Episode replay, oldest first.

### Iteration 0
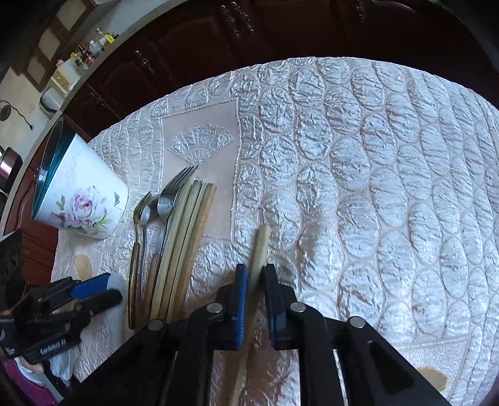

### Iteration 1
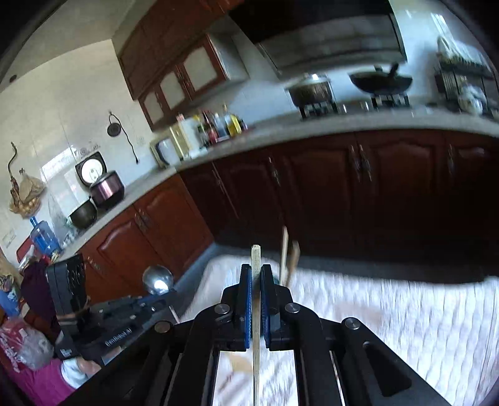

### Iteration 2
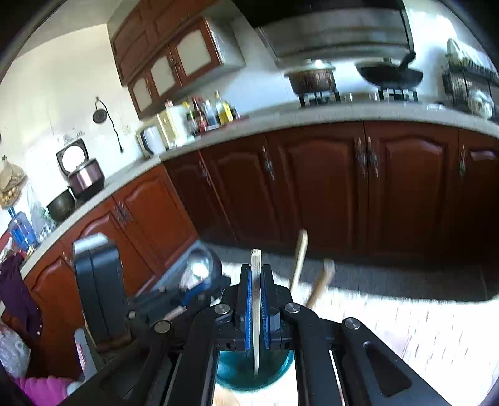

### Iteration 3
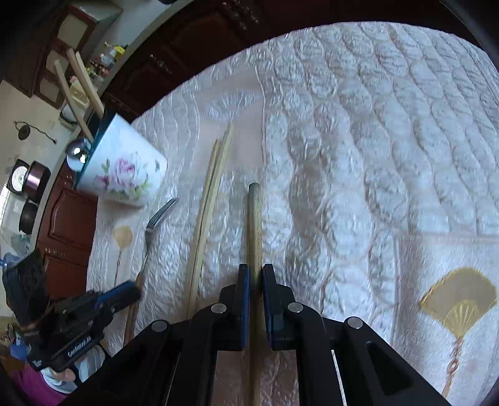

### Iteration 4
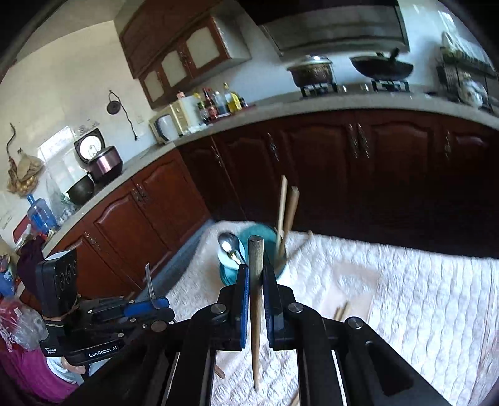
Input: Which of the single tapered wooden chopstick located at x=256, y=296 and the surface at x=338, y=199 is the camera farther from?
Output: surface at x=338, y=199
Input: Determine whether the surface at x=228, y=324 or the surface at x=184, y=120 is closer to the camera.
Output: surface at x=228, y=324
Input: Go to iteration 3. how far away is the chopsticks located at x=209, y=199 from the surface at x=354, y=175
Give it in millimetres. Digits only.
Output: 126
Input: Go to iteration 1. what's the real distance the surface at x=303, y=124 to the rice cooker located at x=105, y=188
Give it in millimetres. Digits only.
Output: 1208
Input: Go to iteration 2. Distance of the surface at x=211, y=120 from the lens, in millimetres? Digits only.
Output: 1150
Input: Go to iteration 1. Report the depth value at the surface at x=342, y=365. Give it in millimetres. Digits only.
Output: 51
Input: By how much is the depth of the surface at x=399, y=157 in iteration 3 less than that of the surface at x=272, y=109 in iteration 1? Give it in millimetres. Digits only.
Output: 1141
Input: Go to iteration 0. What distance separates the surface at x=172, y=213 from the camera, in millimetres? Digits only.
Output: 156
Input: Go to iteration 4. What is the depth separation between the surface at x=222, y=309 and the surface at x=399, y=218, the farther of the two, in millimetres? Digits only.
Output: 674
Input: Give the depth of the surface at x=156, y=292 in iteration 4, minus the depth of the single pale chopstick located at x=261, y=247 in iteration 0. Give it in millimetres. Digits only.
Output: 1090
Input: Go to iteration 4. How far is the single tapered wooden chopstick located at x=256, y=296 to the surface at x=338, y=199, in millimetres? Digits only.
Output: 920
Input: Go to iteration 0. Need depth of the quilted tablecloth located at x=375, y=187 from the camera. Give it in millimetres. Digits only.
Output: 116
